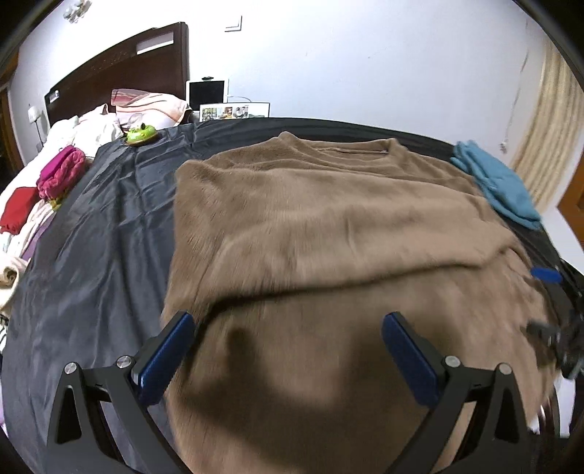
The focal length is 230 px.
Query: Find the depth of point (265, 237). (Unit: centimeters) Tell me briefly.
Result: From the viewpoint of this photo, point (265, 237) is 15.5 centimeters away.
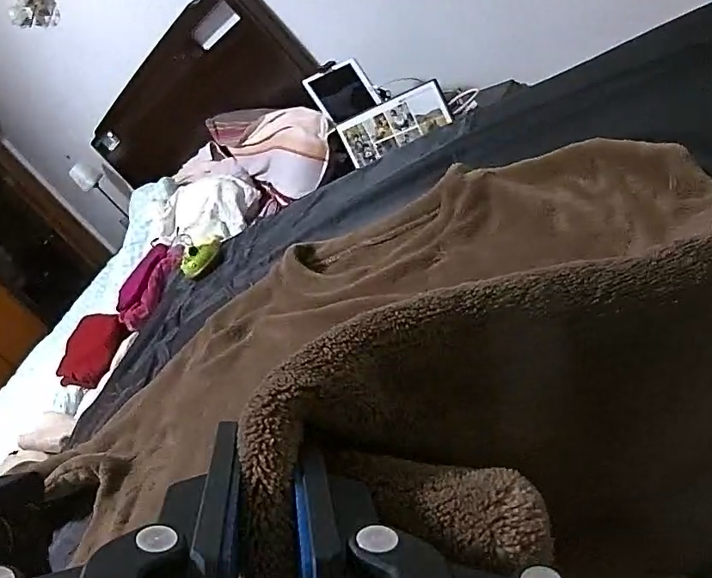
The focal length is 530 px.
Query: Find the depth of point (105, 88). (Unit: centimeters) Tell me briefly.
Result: From the viewpoint of this photo, point (105, 88) is 207.2 centimeters away.
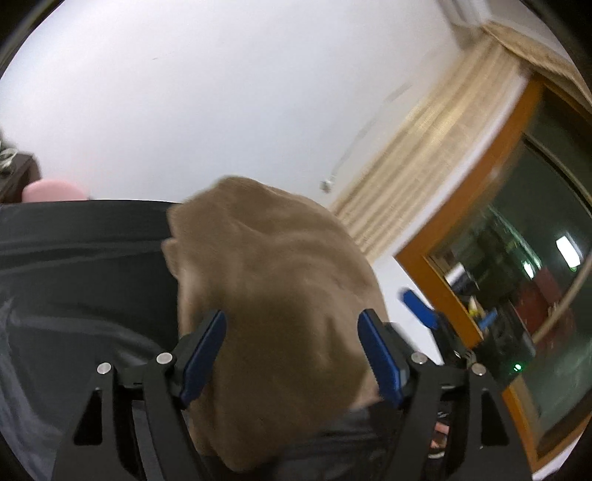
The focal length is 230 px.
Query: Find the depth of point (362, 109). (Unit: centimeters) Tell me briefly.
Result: From the viewpoint of this photo, point (362, 109) is 83.8 centimeters away.
